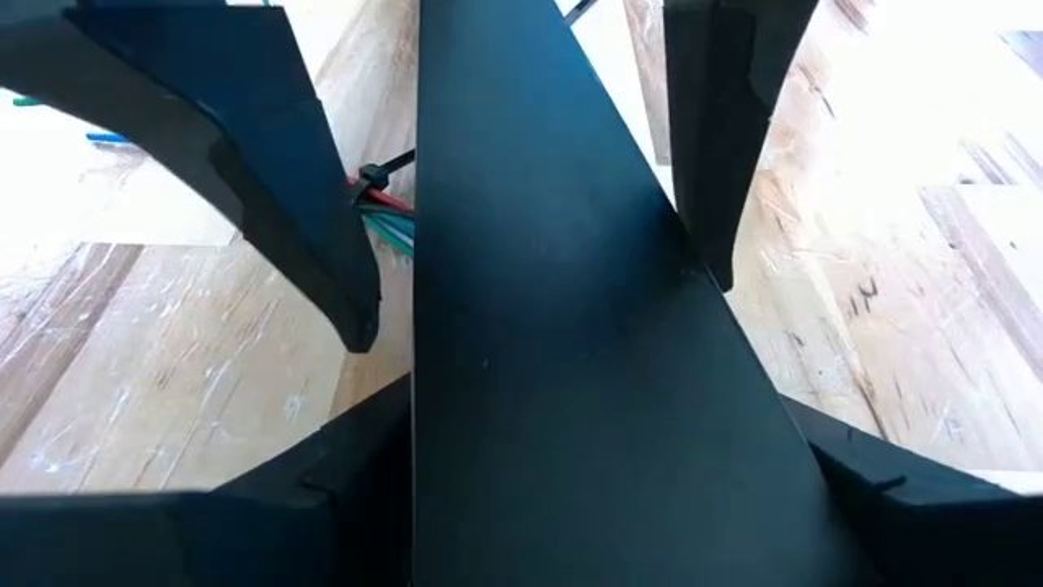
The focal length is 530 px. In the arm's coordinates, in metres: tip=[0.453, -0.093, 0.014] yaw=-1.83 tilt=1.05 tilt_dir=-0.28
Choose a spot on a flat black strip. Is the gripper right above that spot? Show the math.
Flat black strip: pixel (554, 326)
Going straight down, the gripper lands at: (574, 390)
Error right in the image ≈ -0.007 m
Error up in the image ≈ -0.006 m, ignoring height (the point only appears above the landing spot because of the viewpoint)
Image right, in the arm's axes = (cos(yaw), sin(yaw)) = (cos(-1.83), sin(-1.83)) = (-0.256, -0.967)
Image up, in the arm's axes = (-sin(yaw), cos(yaw)) = (0.967, -0.256)
Move = error right * image right + error up * image up = -0.007 * (-0.256, -0.967) + (-0.006) * (0.967, -0.256) = (-0.004, 0.008) m
Goal = tip + move = (0.453, -0.093) + (-0.004, 0.008) = (0.449, -0.085) m
Distance to move = sqrt((-0.004)^2 + 0.008^2) = 0.009 m
Lined up (within 0.02 m)? 0.009 < 0.02, so yes
